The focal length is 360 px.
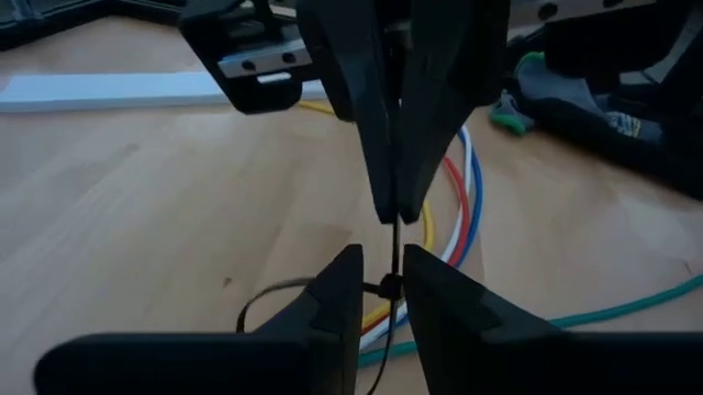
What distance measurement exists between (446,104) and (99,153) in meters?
0.263

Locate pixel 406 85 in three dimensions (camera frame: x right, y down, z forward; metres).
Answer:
(0.015, -0.033, 0.102)

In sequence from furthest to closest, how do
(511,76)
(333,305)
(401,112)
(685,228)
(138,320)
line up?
1. (511,76)
2. (685,228)
3. (138,320)
4. (401,112)
5. (333,305)

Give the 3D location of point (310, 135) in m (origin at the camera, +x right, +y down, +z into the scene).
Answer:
(-0.038, -0.057, 0.310)

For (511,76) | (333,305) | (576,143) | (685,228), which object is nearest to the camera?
(333,305)

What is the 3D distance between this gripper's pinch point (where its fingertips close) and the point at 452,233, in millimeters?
147

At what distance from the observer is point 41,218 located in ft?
0.676

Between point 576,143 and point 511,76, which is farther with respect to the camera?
point 511,76

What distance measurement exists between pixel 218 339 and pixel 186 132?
0.956ft

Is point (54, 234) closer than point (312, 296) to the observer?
No

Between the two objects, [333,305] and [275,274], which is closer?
[333,305]

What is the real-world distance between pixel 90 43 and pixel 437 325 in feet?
1.606

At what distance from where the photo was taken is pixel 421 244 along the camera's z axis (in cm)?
23.2

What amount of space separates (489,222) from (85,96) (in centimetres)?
34.1

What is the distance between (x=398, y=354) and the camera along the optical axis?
0.174 metres

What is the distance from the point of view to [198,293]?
0.184m

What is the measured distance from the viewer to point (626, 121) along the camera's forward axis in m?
0.352

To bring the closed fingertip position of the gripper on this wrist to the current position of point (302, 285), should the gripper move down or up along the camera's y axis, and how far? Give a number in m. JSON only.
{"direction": "down", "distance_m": 0.028}

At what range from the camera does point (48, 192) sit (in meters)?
0.222

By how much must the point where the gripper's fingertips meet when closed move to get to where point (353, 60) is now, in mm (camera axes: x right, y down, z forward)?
(-10, -65, 7)

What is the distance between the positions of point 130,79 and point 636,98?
520 mm

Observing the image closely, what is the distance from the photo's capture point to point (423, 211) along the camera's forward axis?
0.841 ft

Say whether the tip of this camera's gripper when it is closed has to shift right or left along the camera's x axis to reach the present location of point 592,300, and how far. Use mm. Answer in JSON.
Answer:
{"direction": "right", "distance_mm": 136}

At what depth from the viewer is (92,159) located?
250 mm

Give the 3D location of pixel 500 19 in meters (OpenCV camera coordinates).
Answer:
(0.047, -0.058, 0.113)

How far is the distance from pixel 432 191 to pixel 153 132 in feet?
0.745

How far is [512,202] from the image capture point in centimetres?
27.9
